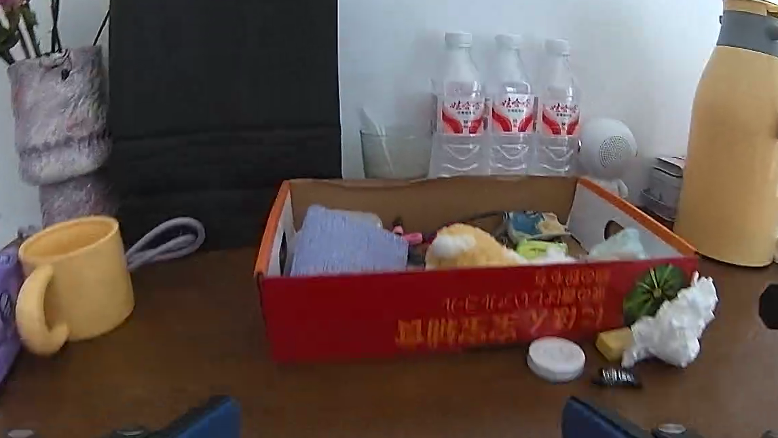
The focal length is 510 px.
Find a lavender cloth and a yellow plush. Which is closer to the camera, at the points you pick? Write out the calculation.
Lavender cloth: at (335, 241), depth: about 42.2 cm
Yellow plush: at (459, 244), depth: about 37.7 cm
Depths: 37.7 < 42.2
Answer: yellow plush
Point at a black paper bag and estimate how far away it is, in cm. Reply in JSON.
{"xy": [225, 100], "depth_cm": 47.5}
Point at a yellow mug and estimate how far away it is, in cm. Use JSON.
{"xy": [78, 287], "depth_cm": 34.1}
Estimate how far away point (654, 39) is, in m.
0.600
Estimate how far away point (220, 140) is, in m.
0.491
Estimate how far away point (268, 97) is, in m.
0.478
